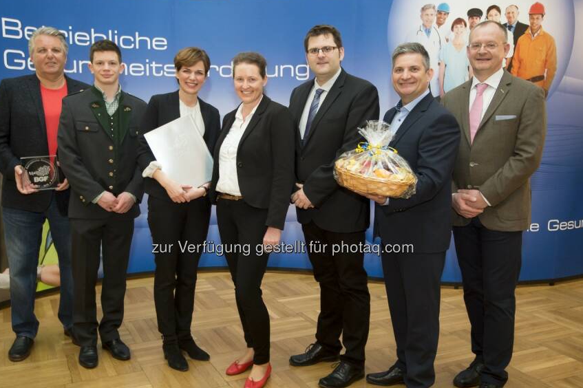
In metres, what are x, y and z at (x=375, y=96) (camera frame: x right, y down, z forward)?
(0.43, -0.50, 2.88)

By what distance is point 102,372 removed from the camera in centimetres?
323

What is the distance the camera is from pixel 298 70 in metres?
5.23

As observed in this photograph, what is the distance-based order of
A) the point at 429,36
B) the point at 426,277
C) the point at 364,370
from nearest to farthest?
the point at 426,277 → the point at 364,370 → the point at 429,36

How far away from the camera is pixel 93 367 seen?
328 centimetres

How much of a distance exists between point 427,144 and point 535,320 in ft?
7.82

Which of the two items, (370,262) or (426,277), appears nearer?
(426,277)

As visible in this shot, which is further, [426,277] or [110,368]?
[110,368]

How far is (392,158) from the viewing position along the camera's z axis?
238cm

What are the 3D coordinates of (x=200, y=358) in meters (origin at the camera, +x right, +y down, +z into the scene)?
(-0.55, 0.99, 3.38)

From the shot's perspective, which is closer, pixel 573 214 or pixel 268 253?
pixel 268 253

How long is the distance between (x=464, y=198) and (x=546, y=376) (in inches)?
51.9

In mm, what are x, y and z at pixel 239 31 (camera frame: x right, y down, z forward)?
(-480, -1514, 5242)

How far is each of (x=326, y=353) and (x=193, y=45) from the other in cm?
318

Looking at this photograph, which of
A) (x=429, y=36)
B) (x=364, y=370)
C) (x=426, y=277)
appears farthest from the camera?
(x=429, y=36)

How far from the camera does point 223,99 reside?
5.30m

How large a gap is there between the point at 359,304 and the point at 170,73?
122 inches

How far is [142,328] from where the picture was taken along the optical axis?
395cm

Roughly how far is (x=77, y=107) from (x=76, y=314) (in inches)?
48.1

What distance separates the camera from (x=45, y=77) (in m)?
3.50

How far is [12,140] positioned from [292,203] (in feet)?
6.08

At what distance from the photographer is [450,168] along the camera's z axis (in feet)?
8.20

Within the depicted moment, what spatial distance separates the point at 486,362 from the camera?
2.84 m
